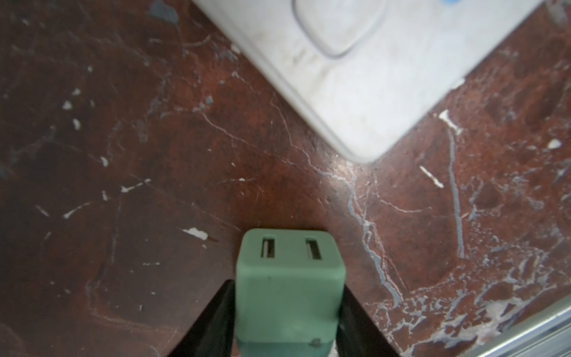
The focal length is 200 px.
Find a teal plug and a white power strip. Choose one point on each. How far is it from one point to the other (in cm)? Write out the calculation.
Teal plug: at (290, 267), depth ≈ 7.5 cm
White power strip: at (361, 62), depth ≈ 4.4 cm
Offset in the image plane ≈ 5.7 cm
Depth offset = 7.5 - 4.4 = 3.1 cm
Total distance = √(offset in the image plane² + depth offset²) = √(5.7² + 3.1²) = 6.5 cm
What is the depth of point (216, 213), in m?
0.089
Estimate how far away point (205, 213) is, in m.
0.088
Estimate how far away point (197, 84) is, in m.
0.071
